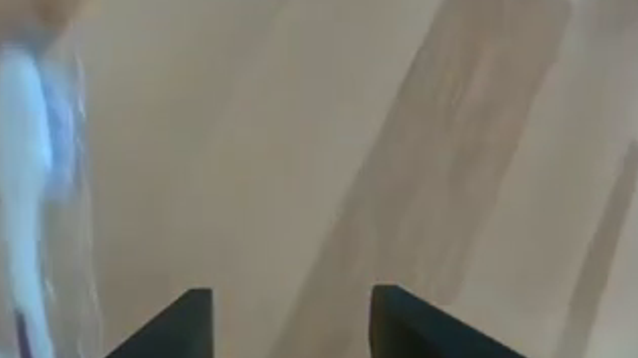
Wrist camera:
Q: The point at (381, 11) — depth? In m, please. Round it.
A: approximately 0.20 m
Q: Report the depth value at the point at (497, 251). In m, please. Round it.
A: approximately 0.21 m
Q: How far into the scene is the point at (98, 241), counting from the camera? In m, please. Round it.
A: approximately 0.15 m
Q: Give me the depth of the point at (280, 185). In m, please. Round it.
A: approximately 0.18 m
